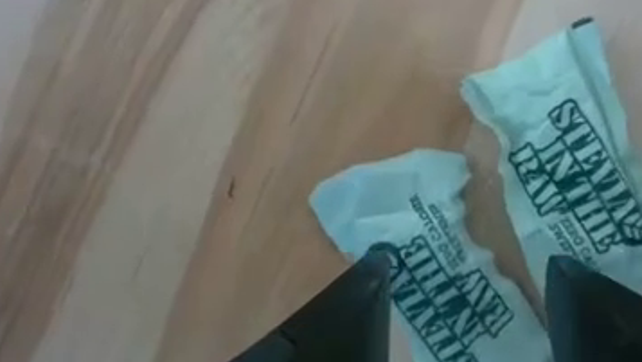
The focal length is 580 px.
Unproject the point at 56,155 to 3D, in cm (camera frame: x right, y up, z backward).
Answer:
(-5.1, 0.5, -12.5)

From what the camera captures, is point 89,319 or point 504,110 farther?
point 89,319

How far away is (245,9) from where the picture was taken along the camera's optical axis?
11.7cm

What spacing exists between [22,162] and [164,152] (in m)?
0.028

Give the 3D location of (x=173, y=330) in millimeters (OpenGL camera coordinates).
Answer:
(-30, -31, -127)

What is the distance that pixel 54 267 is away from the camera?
0.421 ft

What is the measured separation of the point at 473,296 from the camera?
0.372 ft

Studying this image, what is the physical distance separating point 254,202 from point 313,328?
4.9 cm

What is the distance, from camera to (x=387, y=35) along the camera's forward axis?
0.374ft

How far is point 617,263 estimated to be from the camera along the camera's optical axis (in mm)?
109

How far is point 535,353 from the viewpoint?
0.115 meters

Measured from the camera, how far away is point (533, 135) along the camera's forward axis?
107 millimetres

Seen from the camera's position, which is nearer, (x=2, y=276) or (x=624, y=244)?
(x=624, y=244)

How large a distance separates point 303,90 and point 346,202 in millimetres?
24

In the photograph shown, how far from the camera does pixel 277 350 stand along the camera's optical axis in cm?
7.0

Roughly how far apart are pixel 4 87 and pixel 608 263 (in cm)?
12.4
